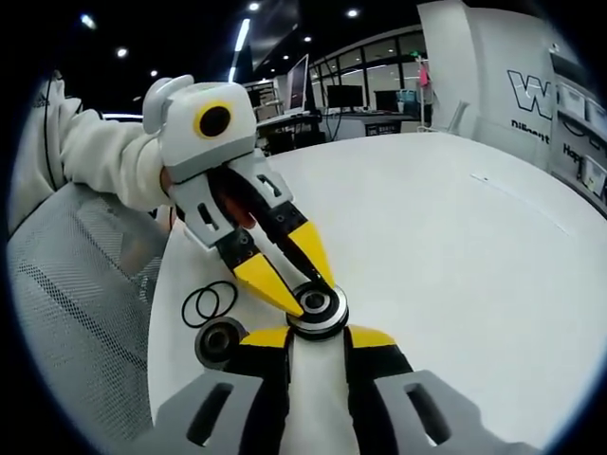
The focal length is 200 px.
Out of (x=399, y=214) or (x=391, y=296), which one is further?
(x=399, y=214)

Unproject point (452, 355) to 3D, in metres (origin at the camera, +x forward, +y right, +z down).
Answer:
(0.089, 0.092, 0.081)

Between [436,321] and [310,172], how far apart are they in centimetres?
35.3

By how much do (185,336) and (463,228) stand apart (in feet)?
1.003

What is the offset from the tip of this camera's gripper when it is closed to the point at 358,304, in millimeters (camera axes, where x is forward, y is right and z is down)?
(15, 31, -8)

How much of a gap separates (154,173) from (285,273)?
15.4 cm

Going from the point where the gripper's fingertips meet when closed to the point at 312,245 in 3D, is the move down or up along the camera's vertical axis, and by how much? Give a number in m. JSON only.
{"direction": "up", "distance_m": 0.054}

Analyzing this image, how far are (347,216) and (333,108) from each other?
2.739m

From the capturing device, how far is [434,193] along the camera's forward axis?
264 mm

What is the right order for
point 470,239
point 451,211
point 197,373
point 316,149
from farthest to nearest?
point 316,149 → point 451,211 → point 470,239 → point 197,373

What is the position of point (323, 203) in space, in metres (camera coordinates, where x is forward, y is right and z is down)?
(0.276, 0.016, -0.041)

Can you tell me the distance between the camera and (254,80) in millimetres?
4129

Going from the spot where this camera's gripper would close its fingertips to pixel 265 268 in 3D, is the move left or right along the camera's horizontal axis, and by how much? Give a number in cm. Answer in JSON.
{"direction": "left", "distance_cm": 3.2}

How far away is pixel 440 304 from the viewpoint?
12.4 cm

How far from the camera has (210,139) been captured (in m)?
0.113

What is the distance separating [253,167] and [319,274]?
9.8 centimetres

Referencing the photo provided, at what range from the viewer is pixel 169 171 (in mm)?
109

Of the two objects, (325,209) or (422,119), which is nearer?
(325,209)

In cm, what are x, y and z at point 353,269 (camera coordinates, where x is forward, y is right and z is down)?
(17.0, 3.5, 3.2)

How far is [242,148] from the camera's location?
0.470ft

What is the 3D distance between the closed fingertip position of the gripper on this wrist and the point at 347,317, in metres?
0.020

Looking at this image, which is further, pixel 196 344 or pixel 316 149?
pixel 316 149

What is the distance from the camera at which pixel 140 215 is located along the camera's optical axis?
0.781 feet

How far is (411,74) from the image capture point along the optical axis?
2.332 meters

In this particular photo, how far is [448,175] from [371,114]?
2077 mm

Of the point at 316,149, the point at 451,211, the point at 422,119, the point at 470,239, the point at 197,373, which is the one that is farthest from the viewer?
the point at 422,119

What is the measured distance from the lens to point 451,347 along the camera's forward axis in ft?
0.309
